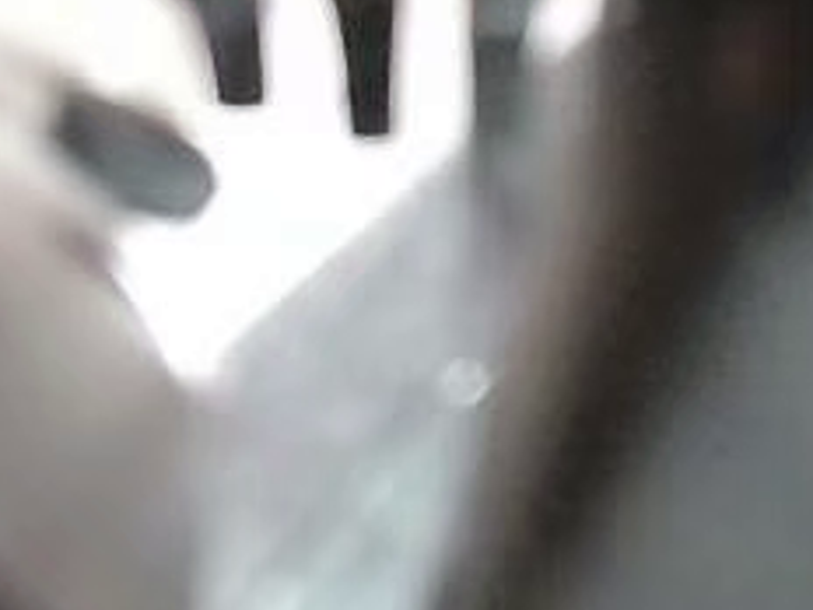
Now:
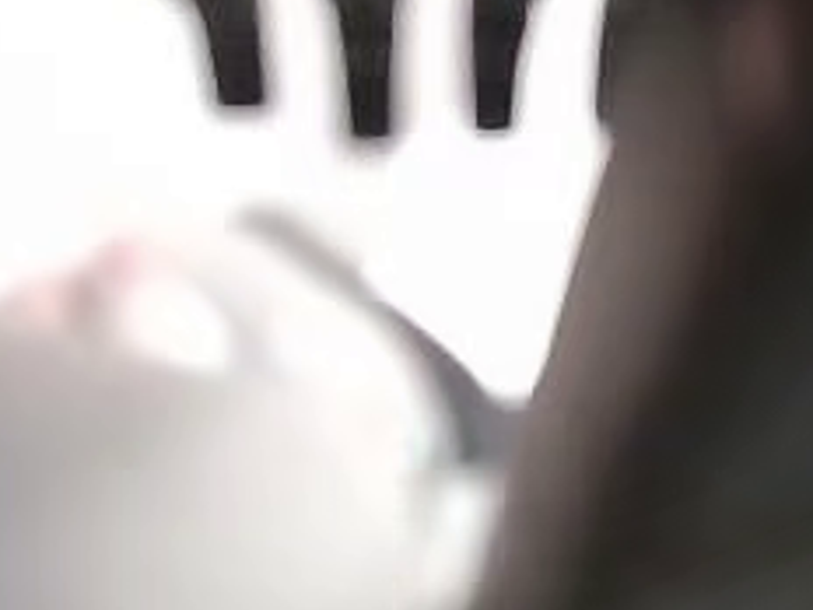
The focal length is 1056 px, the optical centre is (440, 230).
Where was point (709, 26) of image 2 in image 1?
on the gripper
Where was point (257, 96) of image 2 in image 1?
on the gripper
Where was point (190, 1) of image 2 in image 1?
on the gripper
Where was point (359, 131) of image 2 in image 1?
on the gripper
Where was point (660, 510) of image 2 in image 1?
on the gripper
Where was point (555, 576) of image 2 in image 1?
on the gripper
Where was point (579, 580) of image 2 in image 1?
on the gripper
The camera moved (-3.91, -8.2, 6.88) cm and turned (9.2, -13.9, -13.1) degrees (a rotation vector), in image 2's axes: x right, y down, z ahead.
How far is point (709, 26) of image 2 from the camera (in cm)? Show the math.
Same point in image 1: it moves with the camera, so can't triangulate
Estimated depth: about 4.9 cm
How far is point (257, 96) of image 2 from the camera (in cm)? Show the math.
Same point in image 1: it moves with the camera, so can't triangulate
Estimated depth: about 12.5 cm
